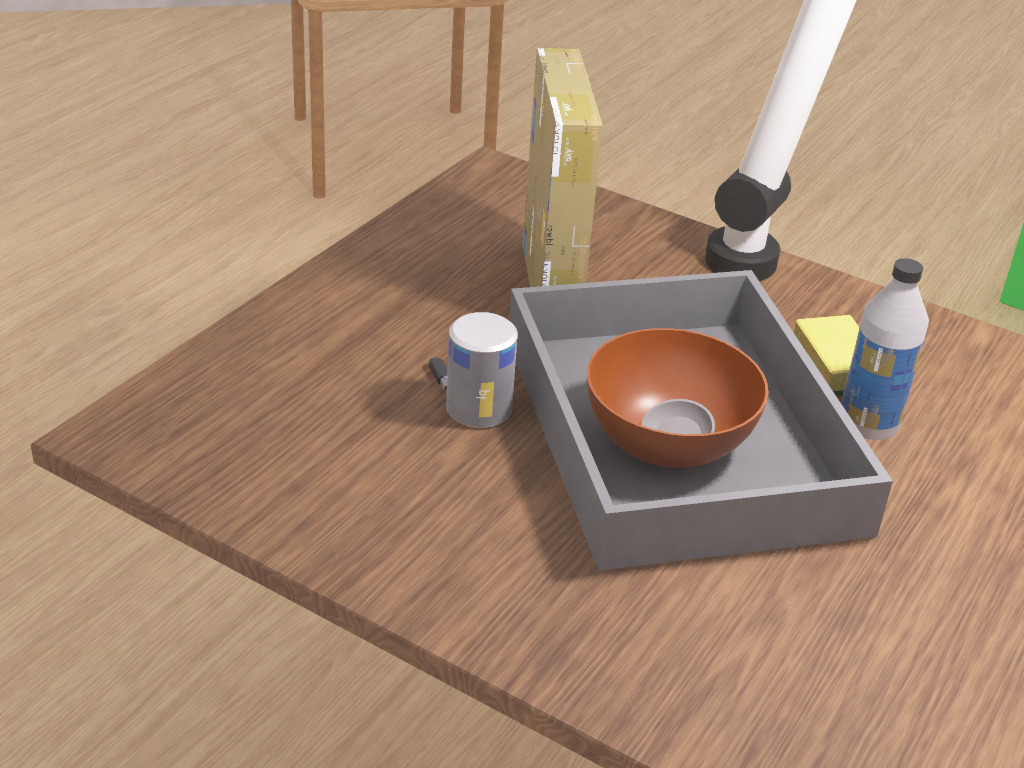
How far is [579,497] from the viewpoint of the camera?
1.491 m

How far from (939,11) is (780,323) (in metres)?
2.986

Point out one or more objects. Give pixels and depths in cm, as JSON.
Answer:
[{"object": "box", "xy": [561, 170], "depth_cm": 164.2}, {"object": "plug", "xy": [439, 371], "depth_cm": 167.6}]

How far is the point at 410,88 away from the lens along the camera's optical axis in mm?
3689

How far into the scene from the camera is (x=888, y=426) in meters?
1.632

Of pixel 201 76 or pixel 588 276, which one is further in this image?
pixel 201 76

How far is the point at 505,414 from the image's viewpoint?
1.617 meters

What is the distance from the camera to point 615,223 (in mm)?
1997

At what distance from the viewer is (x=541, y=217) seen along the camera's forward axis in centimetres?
173.6

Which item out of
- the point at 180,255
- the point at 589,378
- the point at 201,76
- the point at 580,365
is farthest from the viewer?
the point at 201,76

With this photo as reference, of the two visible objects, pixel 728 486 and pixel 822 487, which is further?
pixel 728 486

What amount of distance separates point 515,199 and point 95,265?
4.073 ft

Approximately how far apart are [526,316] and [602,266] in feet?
0.890

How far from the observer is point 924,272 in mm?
3112

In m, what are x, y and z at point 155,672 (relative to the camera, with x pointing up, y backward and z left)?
(-0.413, -2.094, 0.510)

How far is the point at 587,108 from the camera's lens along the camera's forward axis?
1644mm

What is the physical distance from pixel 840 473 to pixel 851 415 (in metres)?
0.105

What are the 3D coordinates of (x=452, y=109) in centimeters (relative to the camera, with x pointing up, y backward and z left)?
(67.3, -358.6, 14.6)
